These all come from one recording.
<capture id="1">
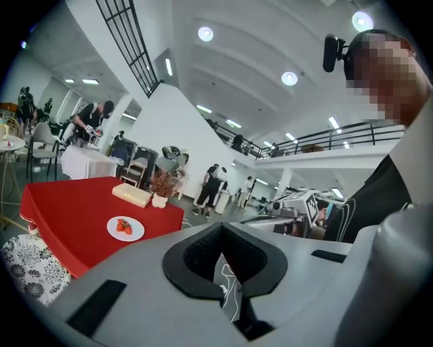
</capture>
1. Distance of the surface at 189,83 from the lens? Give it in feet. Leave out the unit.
14.2
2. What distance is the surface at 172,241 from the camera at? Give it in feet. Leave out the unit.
0.2
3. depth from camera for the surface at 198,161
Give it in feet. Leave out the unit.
10.9
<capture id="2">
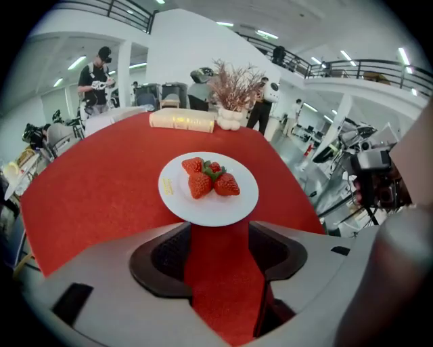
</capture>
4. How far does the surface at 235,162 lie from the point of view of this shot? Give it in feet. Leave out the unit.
0.7
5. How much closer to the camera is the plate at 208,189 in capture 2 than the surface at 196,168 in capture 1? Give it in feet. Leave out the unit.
10.4
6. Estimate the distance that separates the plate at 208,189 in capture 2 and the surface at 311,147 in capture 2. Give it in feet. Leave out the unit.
10.7
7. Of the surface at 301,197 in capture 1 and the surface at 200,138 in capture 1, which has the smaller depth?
surface at 301,197 in capture 1
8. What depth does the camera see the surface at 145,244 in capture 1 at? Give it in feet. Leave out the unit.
0.2
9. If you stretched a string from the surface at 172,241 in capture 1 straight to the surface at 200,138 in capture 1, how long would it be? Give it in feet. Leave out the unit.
11.5
